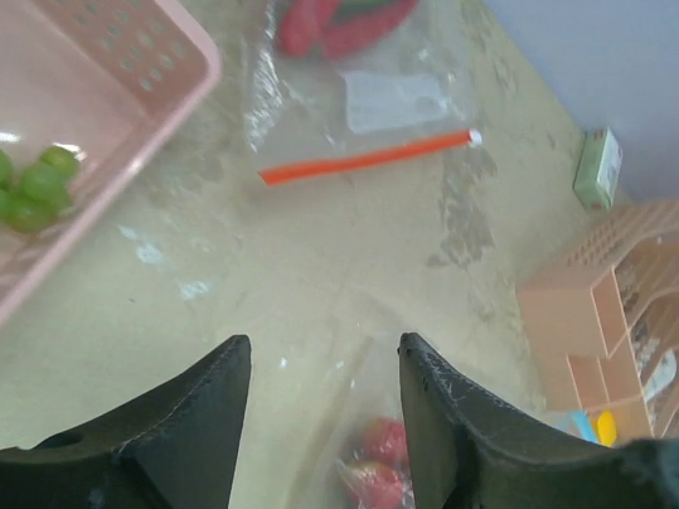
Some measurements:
What is the distance between the camera and pixel <229, 49>? In m, please.
0.358 m

Checking: how far is pixel <68, 174> from my camera right now? In m, please.
0.258 m

Of pixel <129, 373> and pixel <330, 384>, which lies nearer to the camera?
Pixel <129, 373>

